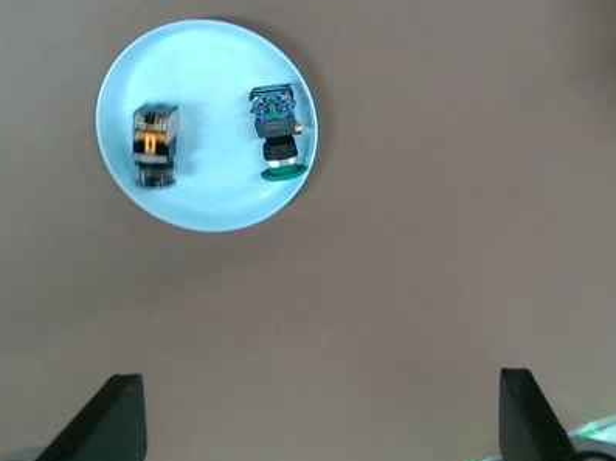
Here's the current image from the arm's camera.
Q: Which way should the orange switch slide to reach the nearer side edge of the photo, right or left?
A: left
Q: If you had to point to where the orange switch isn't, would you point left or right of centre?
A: right
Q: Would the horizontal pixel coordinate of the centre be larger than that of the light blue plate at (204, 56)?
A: yes
